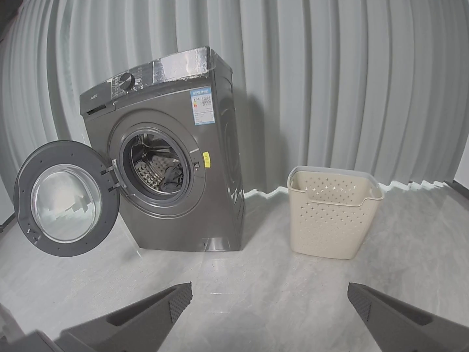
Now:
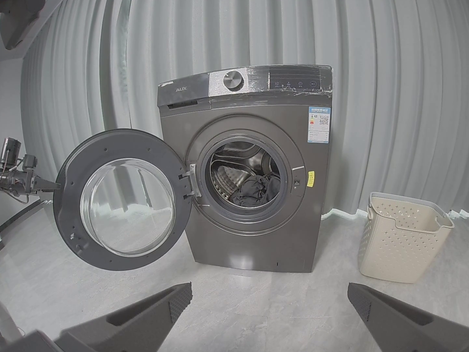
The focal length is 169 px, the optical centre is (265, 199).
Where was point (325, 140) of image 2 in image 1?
[212, 120]
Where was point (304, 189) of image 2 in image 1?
[204, 170]
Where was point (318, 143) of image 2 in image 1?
[205, 124]
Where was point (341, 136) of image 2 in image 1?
[276, 113]
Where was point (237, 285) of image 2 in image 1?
[172, 265]
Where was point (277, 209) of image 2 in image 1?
[187, 192]
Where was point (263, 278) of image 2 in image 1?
[196, 258]
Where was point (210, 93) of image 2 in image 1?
[112, 96]
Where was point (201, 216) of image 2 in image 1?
[131, 205]
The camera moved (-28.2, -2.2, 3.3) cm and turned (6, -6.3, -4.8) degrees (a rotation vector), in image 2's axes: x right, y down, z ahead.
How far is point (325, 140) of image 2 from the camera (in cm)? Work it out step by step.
In image 1: (212, 120)
Lens distortion: too large to triangulate
Depth ≈ 49.9 cm
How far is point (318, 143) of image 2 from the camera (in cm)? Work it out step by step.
In image 1: (205, 124)
Lens distortion: too large to triangulate
Depth ≈ 50.6 cm
